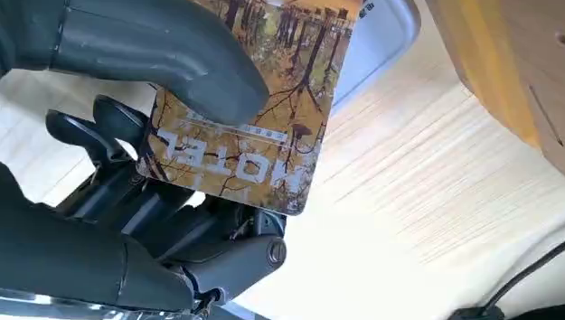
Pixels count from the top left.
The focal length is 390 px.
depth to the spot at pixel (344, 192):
10.3 in.
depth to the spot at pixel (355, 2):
4.8 in.
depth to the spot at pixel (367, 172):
10.1 in.
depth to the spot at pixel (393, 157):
10.0 in.
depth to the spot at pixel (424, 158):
10.2 in.
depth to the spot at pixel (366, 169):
10.1 in.
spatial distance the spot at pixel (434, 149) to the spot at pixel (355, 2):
6.3 in.
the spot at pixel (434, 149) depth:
10.1 in.
